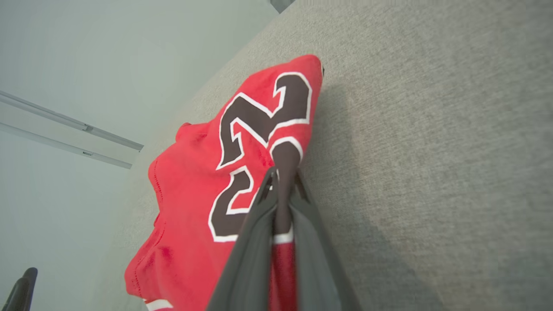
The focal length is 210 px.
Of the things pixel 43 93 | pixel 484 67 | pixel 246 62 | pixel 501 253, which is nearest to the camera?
pixel 501 253

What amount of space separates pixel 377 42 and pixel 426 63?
0.045m

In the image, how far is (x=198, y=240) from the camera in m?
0.162

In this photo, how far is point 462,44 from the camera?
0.114 meters

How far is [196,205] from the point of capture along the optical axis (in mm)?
177

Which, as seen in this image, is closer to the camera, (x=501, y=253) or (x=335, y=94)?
(x=501, y=253)

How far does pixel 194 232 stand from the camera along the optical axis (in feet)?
0.553

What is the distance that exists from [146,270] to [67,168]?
1069 mm

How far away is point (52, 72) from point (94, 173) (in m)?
0.467

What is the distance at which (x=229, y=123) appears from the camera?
159 mm

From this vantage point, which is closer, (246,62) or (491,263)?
(491,263)

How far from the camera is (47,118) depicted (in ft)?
2.882

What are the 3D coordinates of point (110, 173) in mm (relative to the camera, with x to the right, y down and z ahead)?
(-814, 89, 1022)

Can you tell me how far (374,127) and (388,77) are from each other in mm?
37

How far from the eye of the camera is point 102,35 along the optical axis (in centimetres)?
61.8

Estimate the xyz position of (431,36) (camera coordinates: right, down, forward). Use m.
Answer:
(0.096, -0.074, 0.128)

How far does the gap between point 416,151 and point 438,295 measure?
0.065 m

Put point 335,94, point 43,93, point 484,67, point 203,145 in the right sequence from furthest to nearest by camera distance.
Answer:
1. point 43,93
2. point 203,145
3. point 335,94
4. point 484,67

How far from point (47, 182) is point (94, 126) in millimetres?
306

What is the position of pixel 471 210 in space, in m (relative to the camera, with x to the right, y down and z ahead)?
(0.083, 0.023, 0.088)

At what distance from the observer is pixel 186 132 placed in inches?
9.47

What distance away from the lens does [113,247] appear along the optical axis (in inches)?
15.87

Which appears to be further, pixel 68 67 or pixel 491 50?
pixel 68 67
